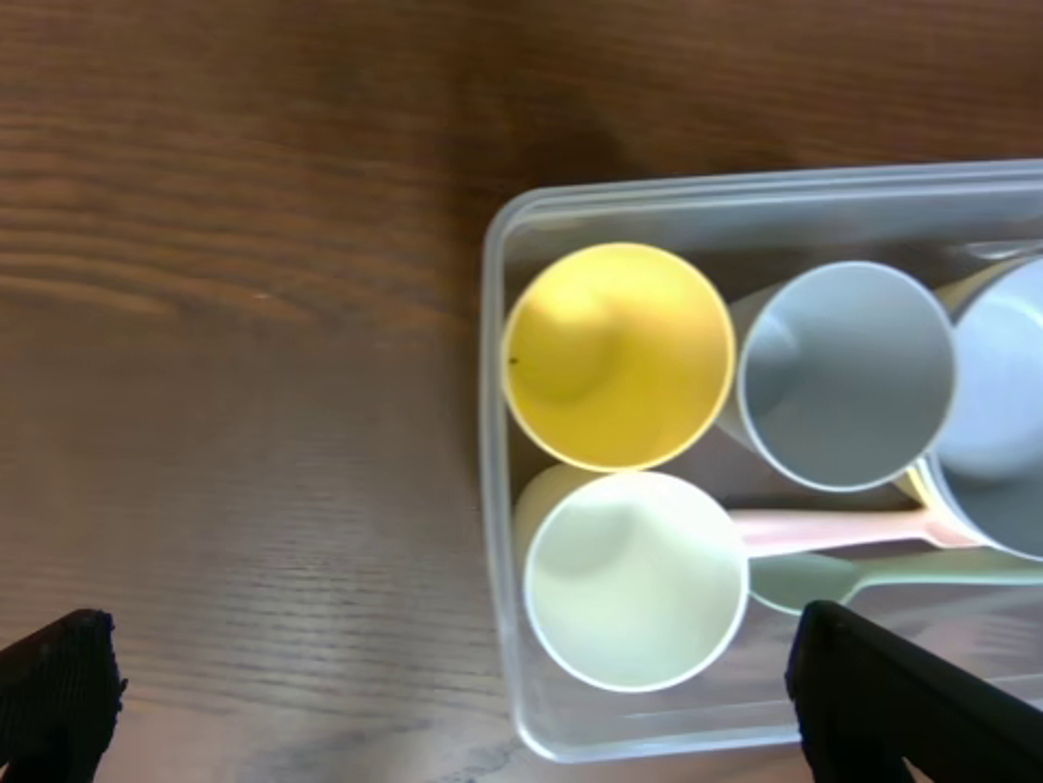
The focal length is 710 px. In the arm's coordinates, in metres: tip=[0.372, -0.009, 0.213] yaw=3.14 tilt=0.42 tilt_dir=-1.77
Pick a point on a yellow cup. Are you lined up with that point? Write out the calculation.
Yellow cup: pixel (620, 333)
Where the gripper would land: (395, 446)
Gap right in the picture ~ 0.095 m
Gap up in the picture ~ 0.050 m
Picture right, in the arm's axes = (cos(yaw), sin(yaw)) = (cos(3.14), sin(3.14)) = (-1.000, 0.002)
Picture up, in the arm's axes = (-sin(yaw), cos(yaw)) = (-0.002, -1.000)
Move = gap right * picture right + gap up * picture up = 0.095 * (-1.000, 0.002) + 0.050 * (-0.002, -1.000) = (-0.095, -0.050) m
New position = tip + move = (0.372, -0.009) + (-0.095, -0.050) = (0.277, -0.059) m
Length of the move = sqrt((-0.095)**2 + (-0.050)**2) = 0.107 m
Lined up (within 0.02 m)? 0.107 >= 0.02, so no
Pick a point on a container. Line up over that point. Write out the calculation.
Container: pixel (928, 218)
Where the gripper would land: (395, 446)
Gap right in the picture ~ 0.205 m
Gap up in the picture ~ 0.095 m
Picture right, in the arm's axes = (cos(yaw), sin(yaw)) = (cos(3.14), sin(3.14)) = (-1.000, 0.002)
Picture up, in the arm's axes = (-sin(yaw), cos(yaw)) = (-0.002, -1.000)
Move = gap right * picture right + gap up * picture up = 0.205 * (-1.000, 0.002) + 0.095 * (-0.002, -1.000) = (-0.205, -0.095) m
New position = tip + move = (0.372, -0.009) + (-0.205, -0.095) = (0.167, -0.104) m
Length of the move = sqrt((-0.205)**2 + (-0.095)**2) = 0.226 m
Lined up before the move (within 0.02 m)? 0.226 >= 0.02, so no
